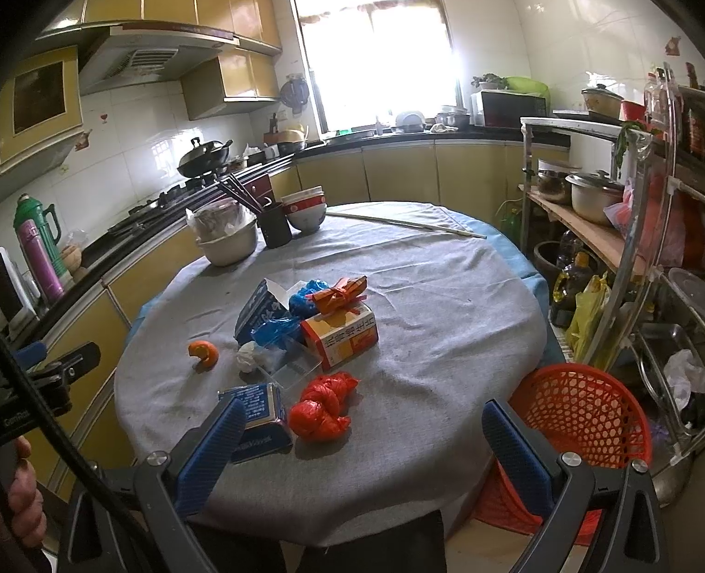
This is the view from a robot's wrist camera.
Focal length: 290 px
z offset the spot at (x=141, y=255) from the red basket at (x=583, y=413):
382mm
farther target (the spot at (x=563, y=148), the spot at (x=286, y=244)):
the spot at (x=563, y=148)
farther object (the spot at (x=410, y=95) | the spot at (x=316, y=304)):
the spot at (x=410, y=95)
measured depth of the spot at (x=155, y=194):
1223mm
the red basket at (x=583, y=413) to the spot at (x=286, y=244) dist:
736mm
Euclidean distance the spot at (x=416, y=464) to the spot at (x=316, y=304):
209mm
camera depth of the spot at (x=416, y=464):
212mm
